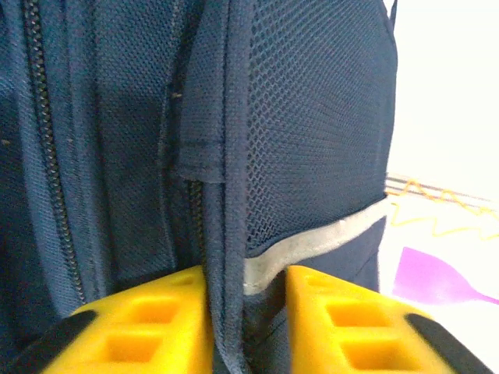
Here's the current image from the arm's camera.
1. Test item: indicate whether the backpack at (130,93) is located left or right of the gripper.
My answer: left.
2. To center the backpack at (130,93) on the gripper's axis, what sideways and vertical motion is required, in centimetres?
It's 3.2 cm left and 5.4 cm up in the gripper's frame.
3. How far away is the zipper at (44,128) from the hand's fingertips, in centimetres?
About 7.1 cm.
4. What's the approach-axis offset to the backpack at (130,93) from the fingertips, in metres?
Close to 0.013 m.
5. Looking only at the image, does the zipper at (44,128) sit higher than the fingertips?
Yes.
